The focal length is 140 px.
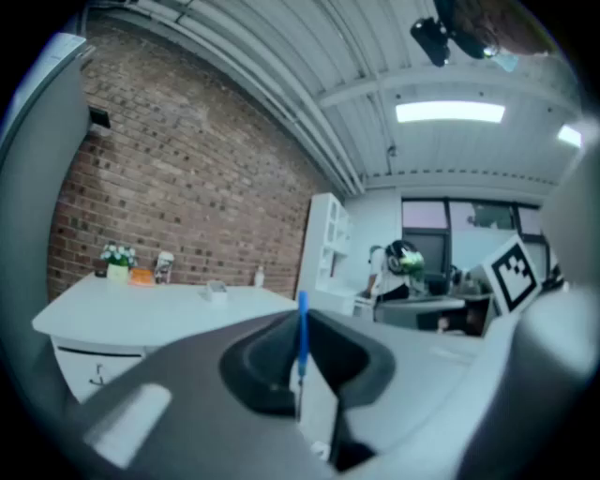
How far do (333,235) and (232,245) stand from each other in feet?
3.827

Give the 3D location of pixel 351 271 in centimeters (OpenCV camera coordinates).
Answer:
(84.9, 52.4, 228.6)

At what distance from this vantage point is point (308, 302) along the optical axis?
1503mm

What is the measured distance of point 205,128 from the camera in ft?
2.490

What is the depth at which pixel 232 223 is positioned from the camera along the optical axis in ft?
3.383

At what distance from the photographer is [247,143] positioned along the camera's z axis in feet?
3.477

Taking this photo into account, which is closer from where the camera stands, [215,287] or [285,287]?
[215,287]

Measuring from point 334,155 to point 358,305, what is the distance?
197.6 cm

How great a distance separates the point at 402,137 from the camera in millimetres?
1472

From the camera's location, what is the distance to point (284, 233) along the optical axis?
4.921 ft

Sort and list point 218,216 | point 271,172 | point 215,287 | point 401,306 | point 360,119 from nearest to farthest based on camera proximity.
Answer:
point 401,306 < point 215,287 < point 218,216 < point 271,172 < point 360,119

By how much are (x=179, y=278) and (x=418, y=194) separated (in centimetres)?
357.7

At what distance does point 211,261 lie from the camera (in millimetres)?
913

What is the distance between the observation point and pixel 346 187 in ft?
8.107

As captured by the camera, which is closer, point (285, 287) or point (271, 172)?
point (271, 172)

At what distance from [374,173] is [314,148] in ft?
4.993

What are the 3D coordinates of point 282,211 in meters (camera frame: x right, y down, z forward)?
(-0.191, -0.307, 1.461)
